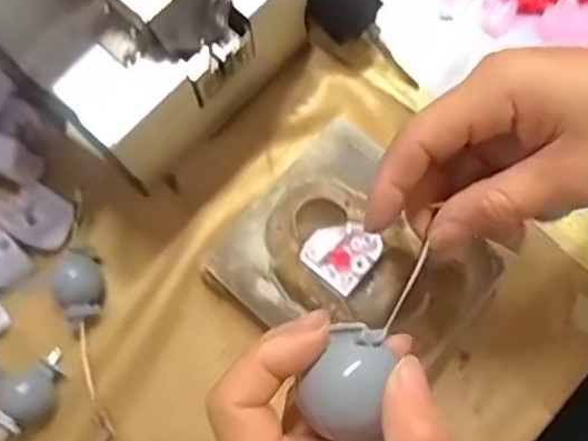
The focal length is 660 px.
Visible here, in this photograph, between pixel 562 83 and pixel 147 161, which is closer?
pixel 562 83

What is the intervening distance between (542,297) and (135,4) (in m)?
0.240

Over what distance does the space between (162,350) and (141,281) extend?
0.122ft

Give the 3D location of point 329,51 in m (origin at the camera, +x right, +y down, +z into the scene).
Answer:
(0.020, -0.094, 0.371)

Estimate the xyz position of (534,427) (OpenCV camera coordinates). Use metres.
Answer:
(0.121, 0.104, 0.324)

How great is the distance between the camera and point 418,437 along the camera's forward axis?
18.9 centimetres

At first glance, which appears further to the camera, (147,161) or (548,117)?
(147,161)

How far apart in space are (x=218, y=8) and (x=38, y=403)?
20.0 cm

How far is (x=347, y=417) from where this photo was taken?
21.0 cm

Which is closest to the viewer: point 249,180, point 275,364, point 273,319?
point 275,364

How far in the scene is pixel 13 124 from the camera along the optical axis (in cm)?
34.9

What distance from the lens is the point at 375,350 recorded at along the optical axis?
21.8 cm

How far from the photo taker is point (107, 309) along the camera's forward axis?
341 millimetres

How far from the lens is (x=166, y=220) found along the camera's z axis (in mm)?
352

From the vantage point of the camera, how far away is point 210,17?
288mm

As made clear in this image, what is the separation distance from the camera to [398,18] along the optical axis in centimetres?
37.9

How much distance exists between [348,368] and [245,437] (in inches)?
1.59

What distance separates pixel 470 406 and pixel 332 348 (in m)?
0.139

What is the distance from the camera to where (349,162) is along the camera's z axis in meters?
0.330

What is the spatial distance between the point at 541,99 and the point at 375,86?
0.162 metres

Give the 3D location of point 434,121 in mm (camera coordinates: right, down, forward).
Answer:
(48, -34, 225)

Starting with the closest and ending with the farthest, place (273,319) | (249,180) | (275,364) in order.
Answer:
(275,364), (273,319), (249,180)

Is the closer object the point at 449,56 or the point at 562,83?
the point at 562,83
